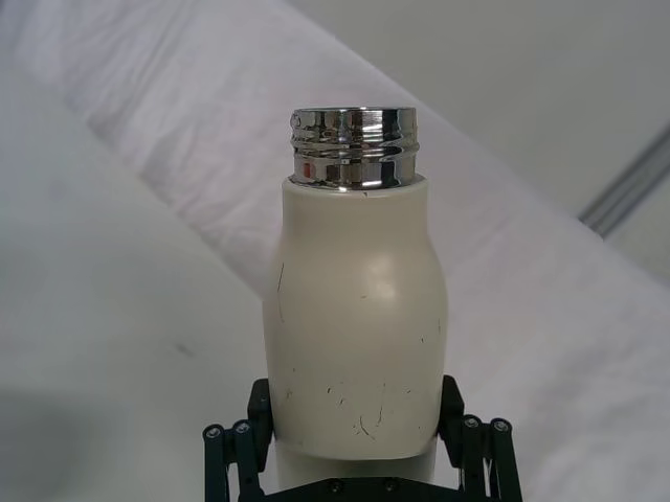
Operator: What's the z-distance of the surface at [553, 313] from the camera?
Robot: 467 mm.
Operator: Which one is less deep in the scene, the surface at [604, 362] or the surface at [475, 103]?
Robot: The surface at [604, 362].
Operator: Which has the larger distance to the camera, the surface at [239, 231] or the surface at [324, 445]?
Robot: The surface at [239, 231].
